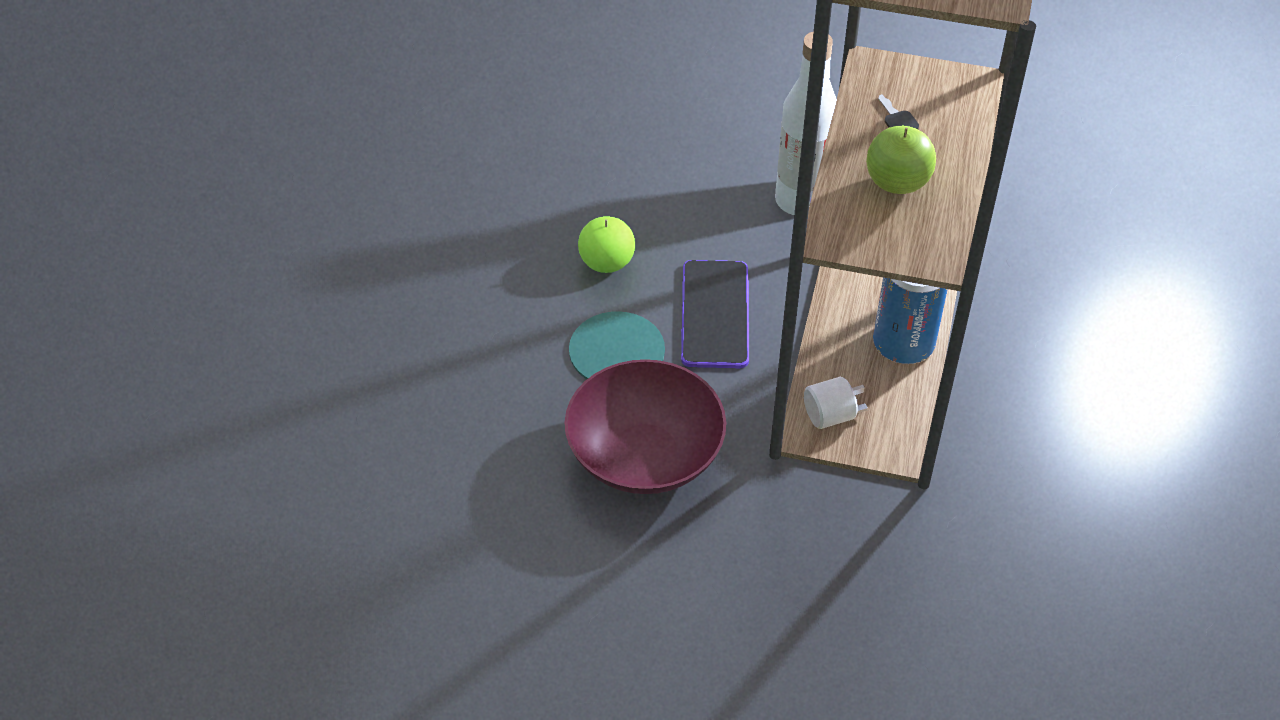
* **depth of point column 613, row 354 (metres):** 1.82
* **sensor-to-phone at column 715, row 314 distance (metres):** 1.85
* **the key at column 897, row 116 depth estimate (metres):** 1.62
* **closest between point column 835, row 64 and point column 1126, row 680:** point column 1126, row 680
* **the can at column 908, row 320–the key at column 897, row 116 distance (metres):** 0.23
